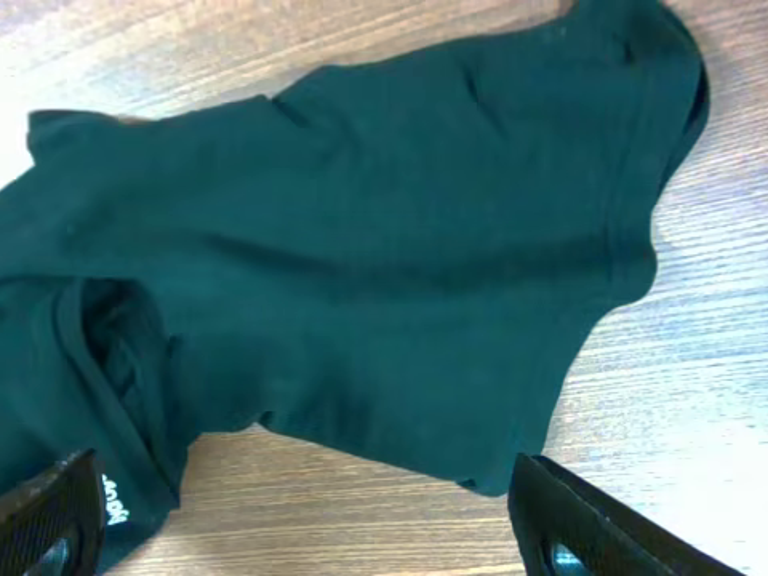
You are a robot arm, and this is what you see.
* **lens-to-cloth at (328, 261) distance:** 26 cm.
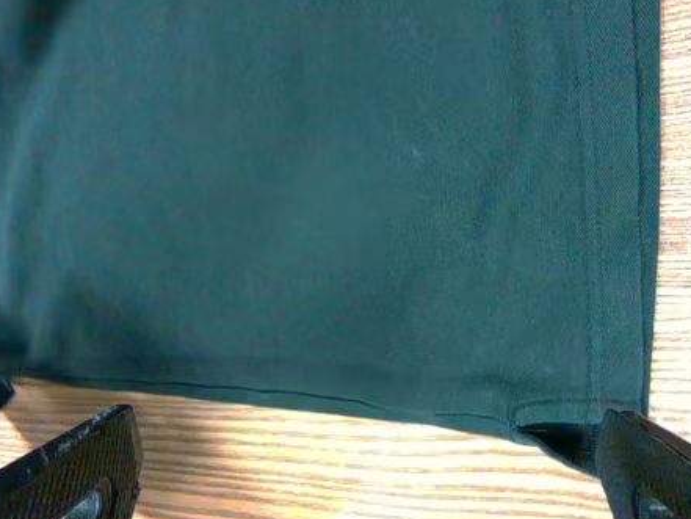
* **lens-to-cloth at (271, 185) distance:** 24 cm.
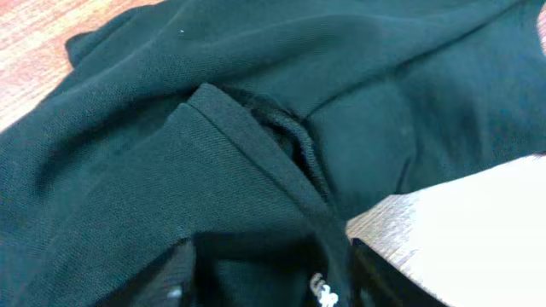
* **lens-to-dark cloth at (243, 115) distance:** 11 cm.
